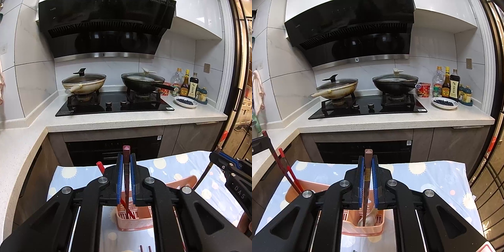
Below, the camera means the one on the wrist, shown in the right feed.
closer to camera: pixel (x=399, y=132) or the sun-patterned cloth near (x=435, y=174)?
(A) pixel (x=399, y=132)
(B) the sun-patterned cloth near (x=435, y=174)
Answer: B
What distance separates pixel (x=315, y=90) from the camera?
(A) 106 cm
(B) 195 cm
Answer: A
Depth check: which is nearer the camera, pixel (x=420, y=50) or pixel (x=417, y=137)?
(A) pixel (x=417, y=137)
(B) pixel (x=420, y=50)
Answer: A
Find the distance between pixel (x=272, y=90) and the camera.
(A) 51 cm
(B) 116 cm
(C) 77 cm
(D) 176 cm
Answer: A
Give me the depth of pixel (x=452, y=194).
(A) 138 cm
(B) 28 cm
(C) 81 cm
(D) 47 cm
Answer: B
In this picture, how far from the camera is pixel (x=340, y=50)?
(A) 9 cm
(B) 81 cm
(C) 19 cm
(D) 39 cm
Answer: B
